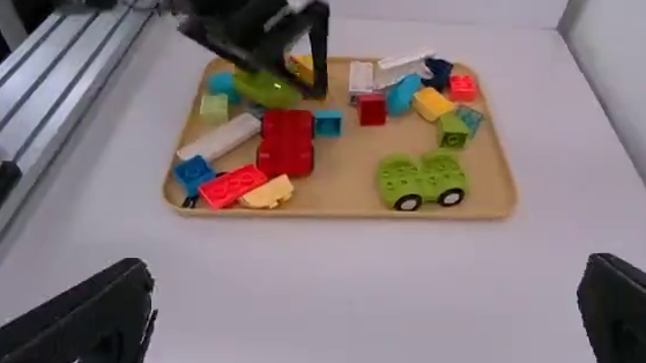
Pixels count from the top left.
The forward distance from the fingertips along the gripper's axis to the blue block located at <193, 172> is thirty-two centimetres.
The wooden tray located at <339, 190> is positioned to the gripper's left.
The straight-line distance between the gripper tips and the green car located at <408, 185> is thirty-nine centimetres.
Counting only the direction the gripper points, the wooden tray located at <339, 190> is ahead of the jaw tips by thirty-four centimetres.
